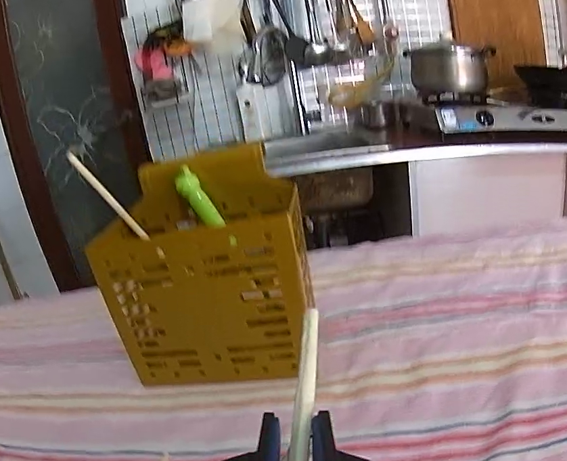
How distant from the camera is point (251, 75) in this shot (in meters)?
1.401

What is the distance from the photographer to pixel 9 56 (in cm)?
138.0

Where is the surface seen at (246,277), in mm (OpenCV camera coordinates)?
(-24, 31, 274)

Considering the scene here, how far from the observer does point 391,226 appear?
46.62 inches

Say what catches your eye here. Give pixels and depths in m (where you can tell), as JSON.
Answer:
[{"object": "utensil holder", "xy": [199, 303], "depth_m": 0.285}, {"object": "kitchen counter", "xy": [461, 147], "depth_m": 0.989}, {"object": "utensil handle", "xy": [197, 197], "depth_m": 0.316}, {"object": "table", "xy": [562, 358], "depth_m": 0.252}, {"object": "chopstick", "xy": [106, 195]}]

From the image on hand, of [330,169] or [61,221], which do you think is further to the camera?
[61,221]

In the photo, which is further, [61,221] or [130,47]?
[61,221]

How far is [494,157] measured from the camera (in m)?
1.044

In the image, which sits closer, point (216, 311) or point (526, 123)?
point (216, 311)

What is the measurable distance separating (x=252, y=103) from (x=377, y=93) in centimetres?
44.6

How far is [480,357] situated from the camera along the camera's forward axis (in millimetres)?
276

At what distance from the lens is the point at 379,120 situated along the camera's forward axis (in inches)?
55.32

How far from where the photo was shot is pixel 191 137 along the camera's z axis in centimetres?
153.7

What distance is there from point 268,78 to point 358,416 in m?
1.317

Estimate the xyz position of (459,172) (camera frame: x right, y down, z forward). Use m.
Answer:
(0.464, -0.171, 1.048)

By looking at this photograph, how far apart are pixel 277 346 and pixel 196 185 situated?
137 millimetres

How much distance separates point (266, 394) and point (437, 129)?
3.229 ft

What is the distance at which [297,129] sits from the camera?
146.0 centimetres
